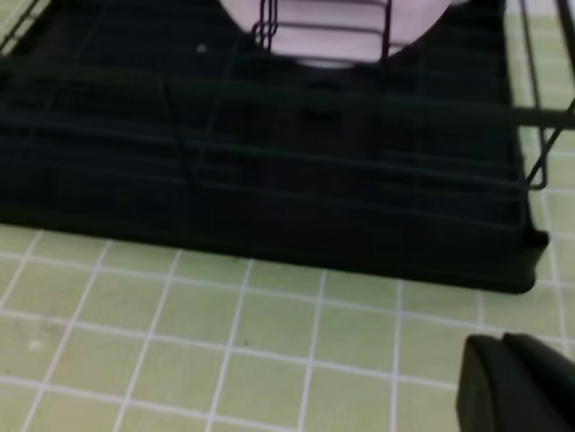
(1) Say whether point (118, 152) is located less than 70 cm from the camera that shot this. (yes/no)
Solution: yes
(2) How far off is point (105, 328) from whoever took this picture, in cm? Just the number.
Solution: 34.0
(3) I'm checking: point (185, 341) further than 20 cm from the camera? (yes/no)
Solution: yes
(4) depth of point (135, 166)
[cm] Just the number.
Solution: 40.5
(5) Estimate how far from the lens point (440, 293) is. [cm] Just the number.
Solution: 35.6
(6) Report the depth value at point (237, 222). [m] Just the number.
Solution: 0.377
